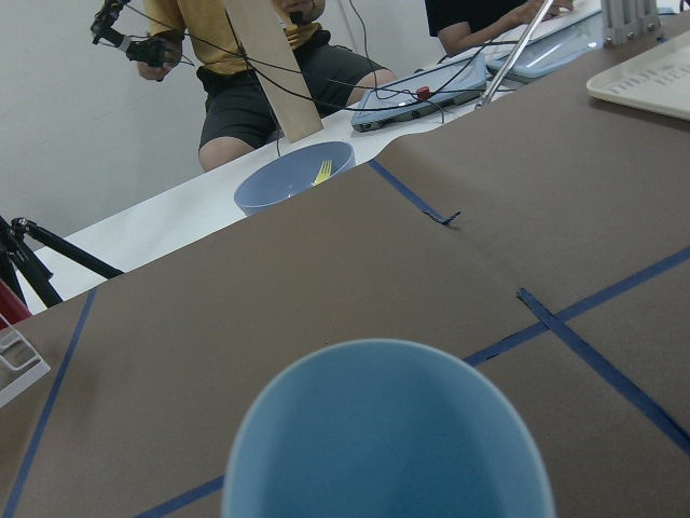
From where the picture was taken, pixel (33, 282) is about 730 millimeters away.
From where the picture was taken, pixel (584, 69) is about 649 millimeters away.
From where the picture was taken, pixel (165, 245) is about 965 millimeters away.
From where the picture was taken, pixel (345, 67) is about 1408 millimeters away.
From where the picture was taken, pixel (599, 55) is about 666 millimeters away.
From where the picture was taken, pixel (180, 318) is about 504 millimeters away.
